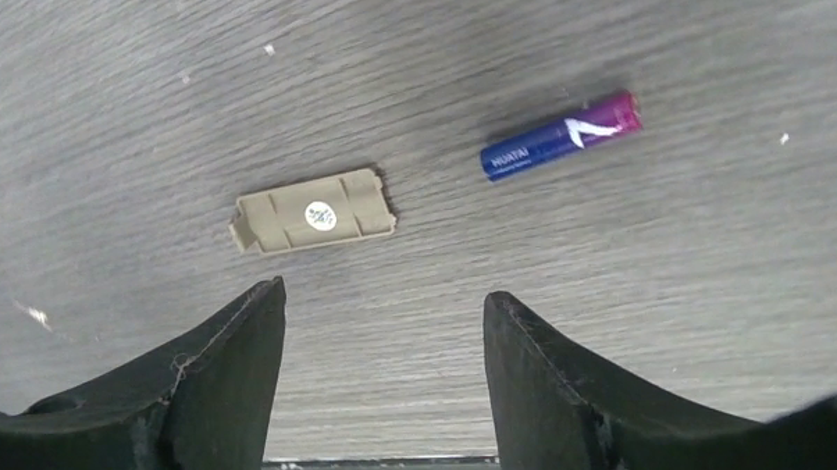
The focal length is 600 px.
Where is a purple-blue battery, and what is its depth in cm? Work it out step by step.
Pixel: (605, 121)
Opposite edges: (481, 163), (637, 108)
Size in pixels = √((637 − 481)² + (163 − 108)²) = 165 px
Physical size ≈ 4.3 cm
Distance from the camera = focal length × physical size / size in pixels = 600 × 4.3 / 165 = 15.6 cm
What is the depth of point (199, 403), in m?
0.085
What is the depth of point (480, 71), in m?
0.168
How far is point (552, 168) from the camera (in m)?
0.175
